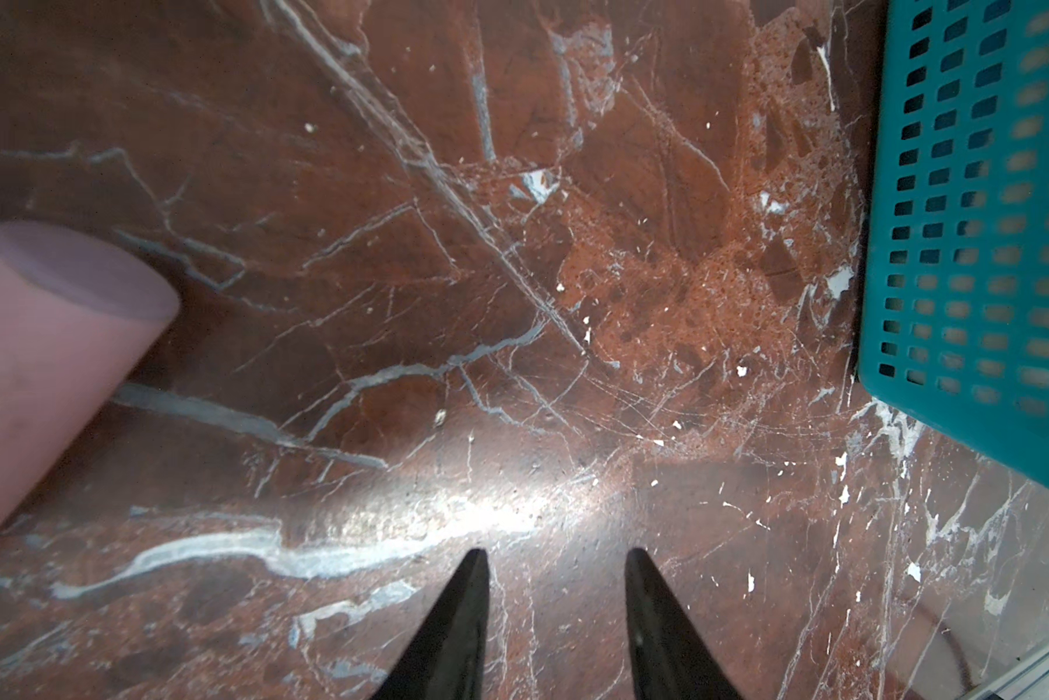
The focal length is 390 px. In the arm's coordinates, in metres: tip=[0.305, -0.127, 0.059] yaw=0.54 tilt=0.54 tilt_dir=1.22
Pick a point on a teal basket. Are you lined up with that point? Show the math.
Teal basket: pixel (988, 346)
Going straight down, the gripper lands at: (492, 482)
Error right in the image: about 0.196 m
Error up in the image: about 0.042 m
Image right, in the arm's axes = (cos(yaw), sin(yaw)) = (cos(0.54), sin(0.54)) = (0.858, 0.514)
Image up, in the arm's axes = (-sin(yaw), cos(yaw)) = (-0.514, 0.858)
Move = error right * image right + error up * image up = 0.196 * (0.858, 0.514) + 0.042 * (-0.514, 0.858) = (0.147, 0.137) m
New position = tip + move = (0.305, -0.127) + (0.147, 0.137) = (0.452, 0.010) m
Distance to move = sqrt(0.147^2 + 0.137^2) = 0.201 m
Lined up (within 0.02 m)? 0.201 >= 0.02, so no
